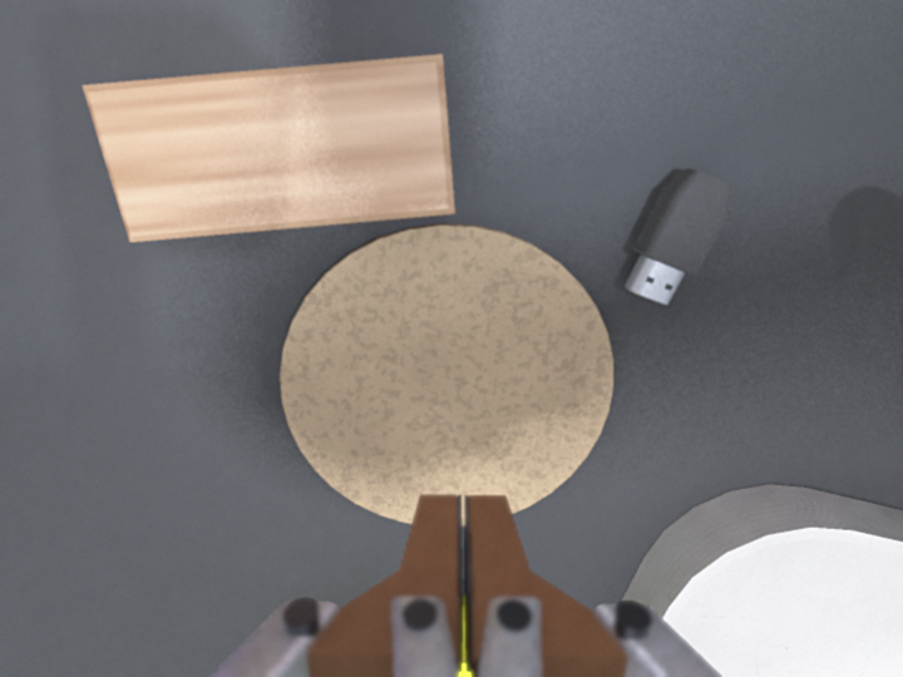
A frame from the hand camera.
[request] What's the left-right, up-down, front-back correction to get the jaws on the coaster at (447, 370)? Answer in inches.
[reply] left 0.1 in / up 0.4 in / forward 1.9 in
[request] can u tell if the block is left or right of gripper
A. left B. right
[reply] A.
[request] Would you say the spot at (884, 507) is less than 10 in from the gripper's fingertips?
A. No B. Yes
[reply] B.
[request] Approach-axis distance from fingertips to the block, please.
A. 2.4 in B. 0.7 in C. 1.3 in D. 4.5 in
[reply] C.
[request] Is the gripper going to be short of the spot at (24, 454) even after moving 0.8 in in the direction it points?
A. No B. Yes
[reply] B.
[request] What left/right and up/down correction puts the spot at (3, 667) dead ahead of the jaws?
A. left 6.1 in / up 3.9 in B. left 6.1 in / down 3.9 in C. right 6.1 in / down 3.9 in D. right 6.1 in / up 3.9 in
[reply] B.
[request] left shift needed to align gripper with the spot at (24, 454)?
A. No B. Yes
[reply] B.
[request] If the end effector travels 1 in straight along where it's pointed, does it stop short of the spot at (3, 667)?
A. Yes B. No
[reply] A.
